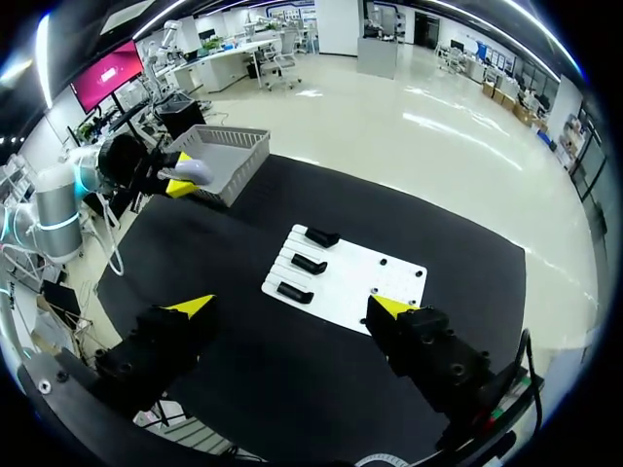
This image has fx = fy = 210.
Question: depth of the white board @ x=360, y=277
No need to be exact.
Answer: 36 cm or so.

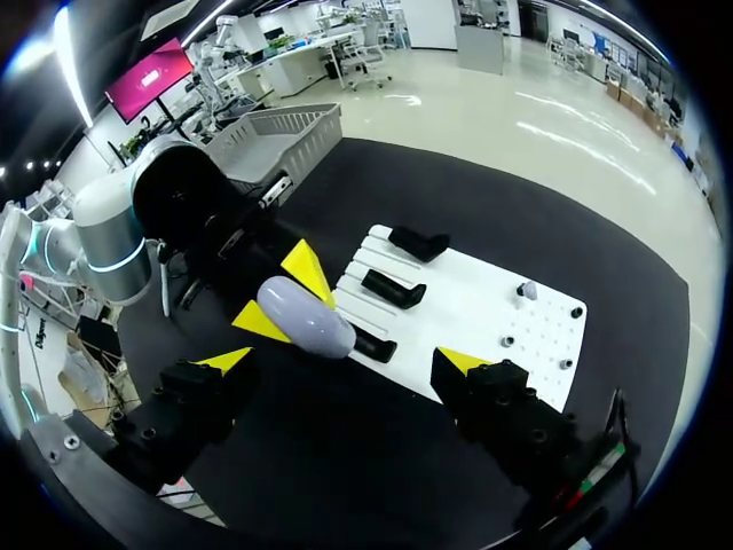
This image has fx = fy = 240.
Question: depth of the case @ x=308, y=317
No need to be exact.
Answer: 10 cm or so.

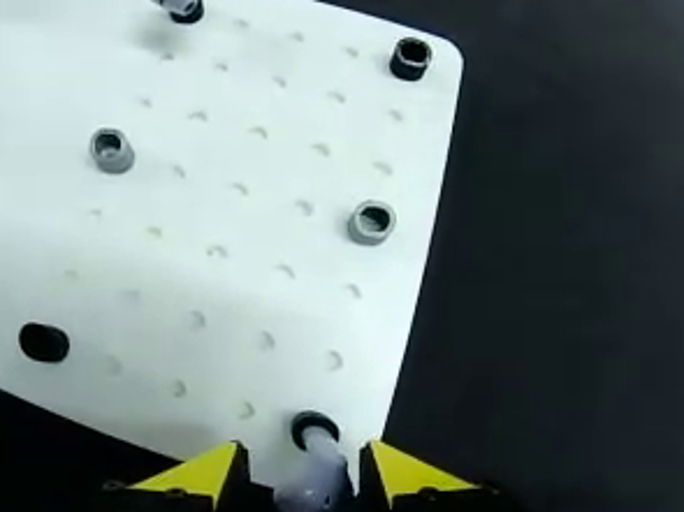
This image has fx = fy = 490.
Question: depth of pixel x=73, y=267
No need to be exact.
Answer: 13 cm or so.

